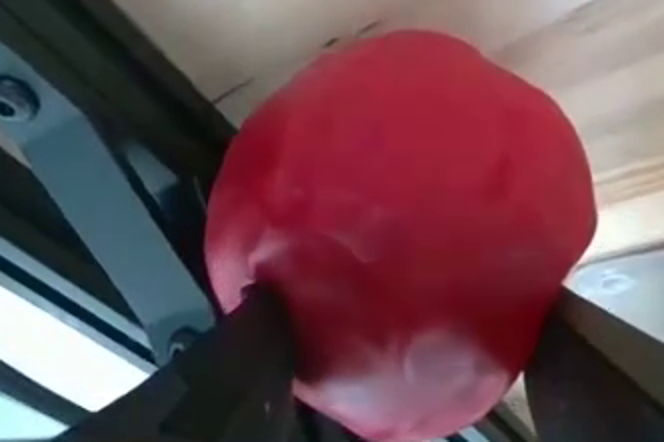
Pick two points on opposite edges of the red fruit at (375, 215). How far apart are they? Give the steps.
Physical size ≈ 5.5 cm
Opposite edges: (240, 131), (543, 321)
Size in the image = √((543 - 240)² + (321 - 131)²) = 358 px
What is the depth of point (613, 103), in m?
0.13
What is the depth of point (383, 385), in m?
0.09
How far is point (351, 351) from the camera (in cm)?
9.2
